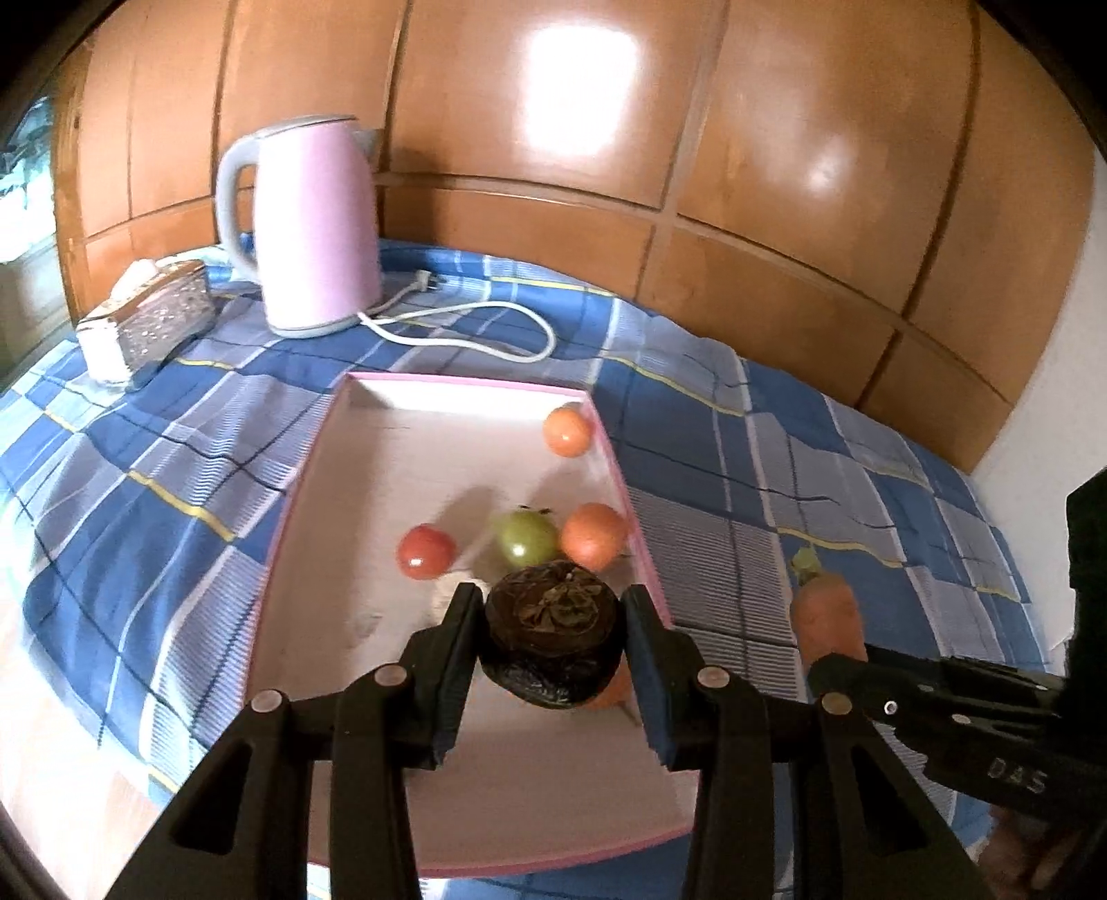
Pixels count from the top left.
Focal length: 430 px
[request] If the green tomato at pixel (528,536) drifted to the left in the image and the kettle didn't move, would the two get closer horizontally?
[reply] yes
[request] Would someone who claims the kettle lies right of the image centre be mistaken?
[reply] yes
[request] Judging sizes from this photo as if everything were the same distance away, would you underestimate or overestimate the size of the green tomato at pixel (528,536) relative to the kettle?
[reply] overestimate
